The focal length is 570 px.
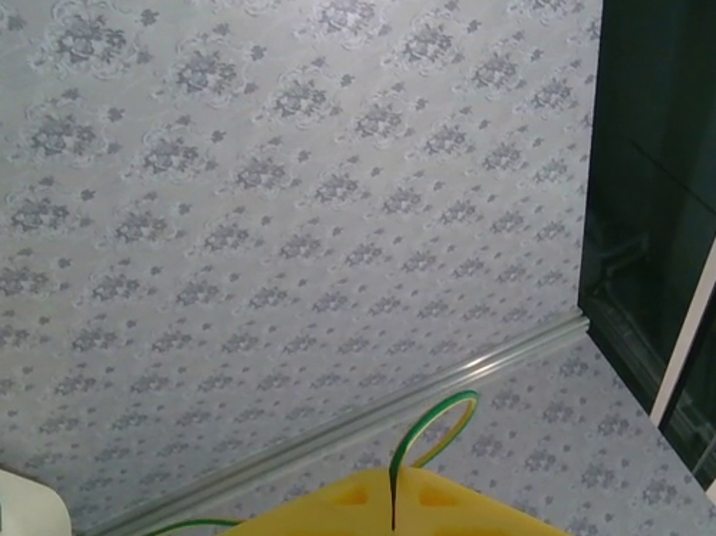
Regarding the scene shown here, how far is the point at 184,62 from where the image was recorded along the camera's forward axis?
1.541 feet

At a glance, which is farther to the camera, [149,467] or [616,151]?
[616,151]

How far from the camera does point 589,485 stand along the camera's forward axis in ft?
2.697

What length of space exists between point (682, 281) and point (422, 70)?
3.401m

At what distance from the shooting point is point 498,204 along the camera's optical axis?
716 millimetres

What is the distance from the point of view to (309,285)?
27.97 inches

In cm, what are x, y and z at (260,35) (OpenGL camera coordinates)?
(-8.0, 19.2, -47.4)

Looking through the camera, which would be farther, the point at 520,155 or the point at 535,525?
the point at 520,155

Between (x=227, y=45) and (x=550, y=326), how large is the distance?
73.0 cm

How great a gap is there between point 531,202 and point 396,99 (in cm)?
27.1

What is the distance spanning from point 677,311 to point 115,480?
11.547 feet

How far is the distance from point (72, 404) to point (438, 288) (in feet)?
1.660

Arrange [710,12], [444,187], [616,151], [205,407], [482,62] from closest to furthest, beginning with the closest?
[482,62] → [444,187] → [205,407] → [710,12] → [616,151]

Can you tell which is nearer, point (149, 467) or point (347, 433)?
point (149, 467)

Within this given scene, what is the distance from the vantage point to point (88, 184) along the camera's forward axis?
1.697 ft

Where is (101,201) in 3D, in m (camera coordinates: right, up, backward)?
(-0.237, 0.061, -0.533)

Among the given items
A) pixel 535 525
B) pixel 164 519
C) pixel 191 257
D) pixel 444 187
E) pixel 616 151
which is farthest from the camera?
pixel 616 151

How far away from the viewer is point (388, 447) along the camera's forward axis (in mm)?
949

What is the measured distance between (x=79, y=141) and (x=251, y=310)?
0.951 feet

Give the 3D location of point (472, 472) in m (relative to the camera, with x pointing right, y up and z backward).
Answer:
(0.185, -0.329, -0.885)

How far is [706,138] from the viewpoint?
108.02 inches

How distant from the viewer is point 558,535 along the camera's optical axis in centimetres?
6.6

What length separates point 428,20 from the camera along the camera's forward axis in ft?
1.677
